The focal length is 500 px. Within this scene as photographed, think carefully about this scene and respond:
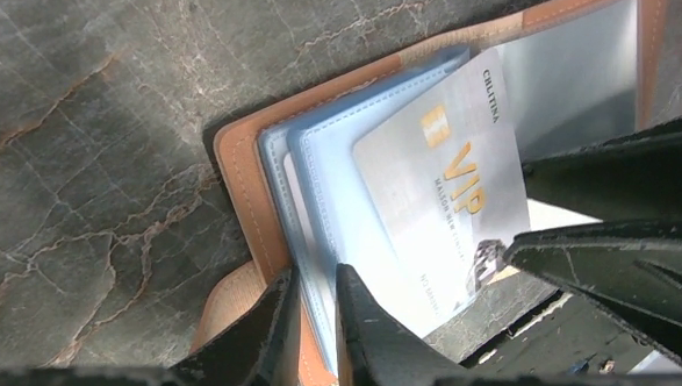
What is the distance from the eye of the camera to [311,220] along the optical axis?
0.460ft

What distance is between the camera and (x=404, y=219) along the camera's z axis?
0.509 feet

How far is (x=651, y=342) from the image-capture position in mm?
153

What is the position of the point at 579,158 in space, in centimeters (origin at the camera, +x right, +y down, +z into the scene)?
(7.7, -1.1, 16.6)

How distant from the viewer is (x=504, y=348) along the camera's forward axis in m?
0.242

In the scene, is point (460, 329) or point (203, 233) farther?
point (460, 329)

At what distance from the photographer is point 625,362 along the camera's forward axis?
1.043 ft

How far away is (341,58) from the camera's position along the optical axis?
5.43 inches

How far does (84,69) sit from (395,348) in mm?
86

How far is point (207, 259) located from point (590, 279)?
0.114m

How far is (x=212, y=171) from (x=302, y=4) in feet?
0.157

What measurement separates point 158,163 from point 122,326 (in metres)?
0.046

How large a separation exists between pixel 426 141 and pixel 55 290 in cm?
10.7

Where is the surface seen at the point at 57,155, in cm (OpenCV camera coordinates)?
(-6.3, -0.8, 10.9)

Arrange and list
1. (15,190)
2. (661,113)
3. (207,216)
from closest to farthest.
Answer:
(15,190), (207,216), (661,113)

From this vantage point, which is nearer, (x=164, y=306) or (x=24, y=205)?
(x=24, y=205)

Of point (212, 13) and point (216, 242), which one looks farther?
point (216, 242)

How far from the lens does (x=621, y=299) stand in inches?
6.13

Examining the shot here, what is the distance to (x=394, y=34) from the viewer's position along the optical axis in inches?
5.67

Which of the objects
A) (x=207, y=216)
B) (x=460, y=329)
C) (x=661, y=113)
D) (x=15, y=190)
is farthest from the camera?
(x=661, y=113)

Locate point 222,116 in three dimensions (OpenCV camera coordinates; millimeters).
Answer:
(-30, -19, 126)

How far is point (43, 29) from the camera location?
9.9cm
